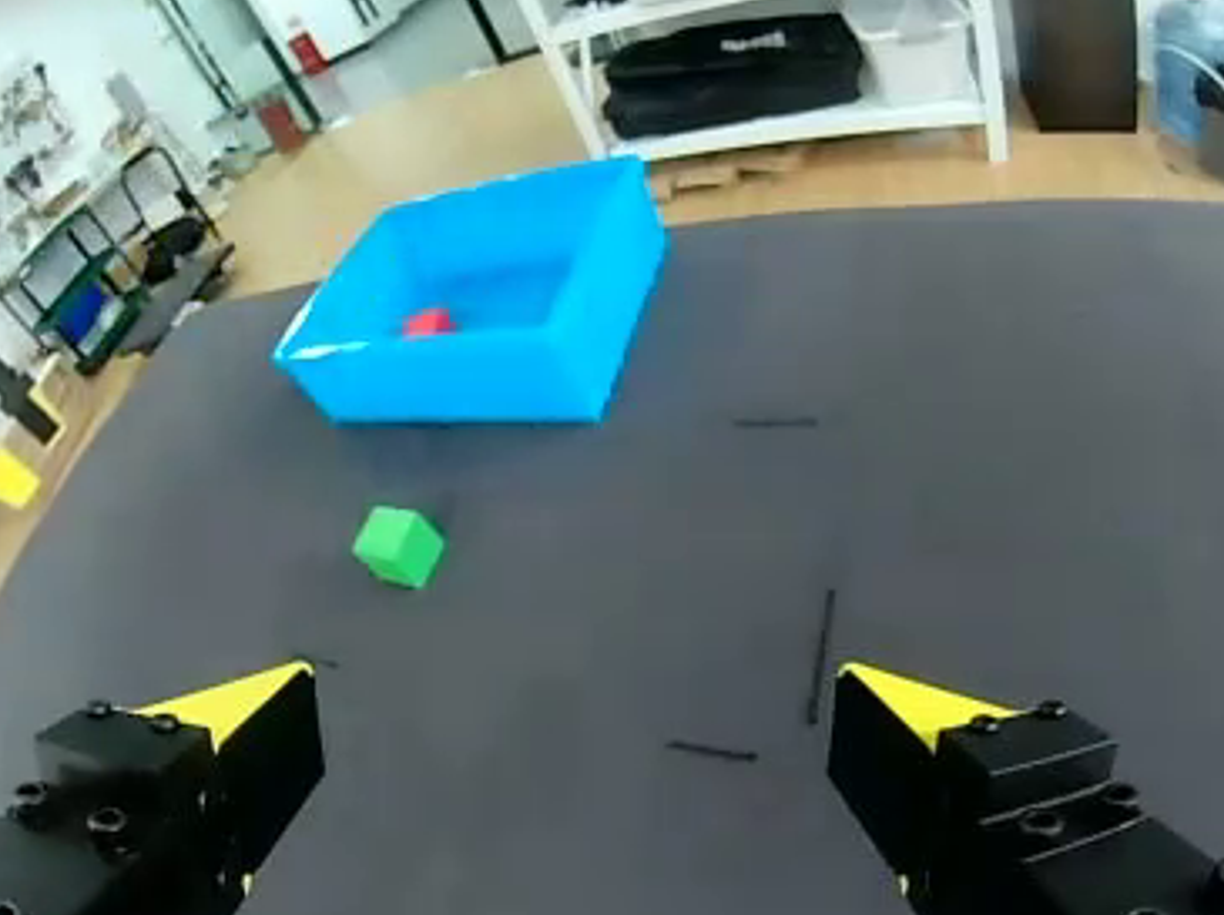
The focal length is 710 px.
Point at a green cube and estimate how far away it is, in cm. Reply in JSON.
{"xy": [397, 547], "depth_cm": 34.7}
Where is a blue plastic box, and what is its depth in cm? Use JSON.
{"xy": [548, 360], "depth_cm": 35.6}
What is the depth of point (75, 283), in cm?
329.3
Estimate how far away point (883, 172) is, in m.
1.633
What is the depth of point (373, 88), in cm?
372.0
